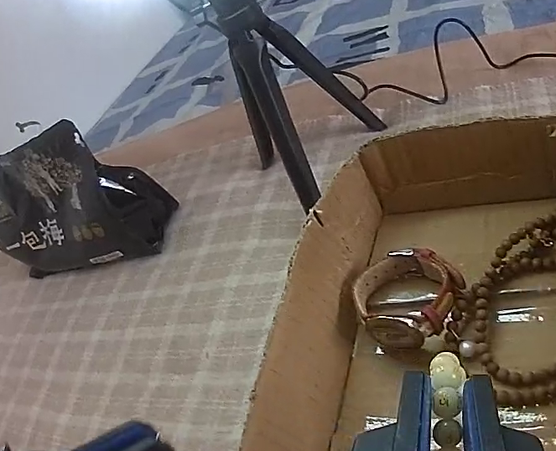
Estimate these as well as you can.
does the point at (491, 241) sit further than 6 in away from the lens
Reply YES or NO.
YES

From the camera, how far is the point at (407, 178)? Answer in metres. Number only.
0.332

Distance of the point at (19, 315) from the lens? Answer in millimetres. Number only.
538

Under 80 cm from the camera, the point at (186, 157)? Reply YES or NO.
YES

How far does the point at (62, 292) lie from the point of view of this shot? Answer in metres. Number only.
0.521

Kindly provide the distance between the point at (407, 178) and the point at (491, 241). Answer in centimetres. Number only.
7.1

